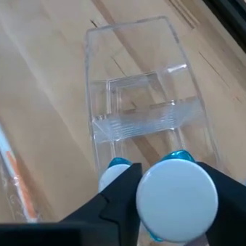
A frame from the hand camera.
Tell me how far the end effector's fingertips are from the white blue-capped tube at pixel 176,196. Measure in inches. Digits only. 1.7
